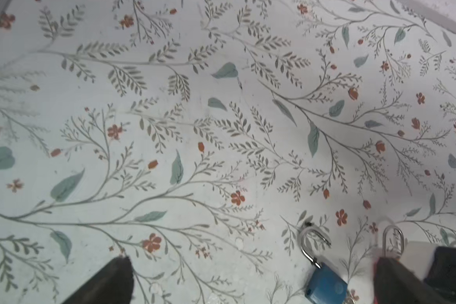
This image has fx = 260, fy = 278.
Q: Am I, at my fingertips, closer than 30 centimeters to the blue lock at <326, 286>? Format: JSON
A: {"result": true}
